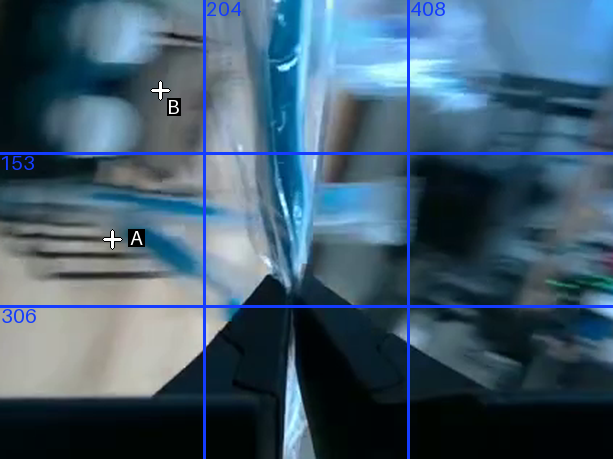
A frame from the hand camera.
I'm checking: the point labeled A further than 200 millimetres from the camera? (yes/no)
Yes.
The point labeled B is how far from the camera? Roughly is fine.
276 millimetres.
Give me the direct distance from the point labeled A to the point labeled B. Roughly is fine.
106 millimetres.
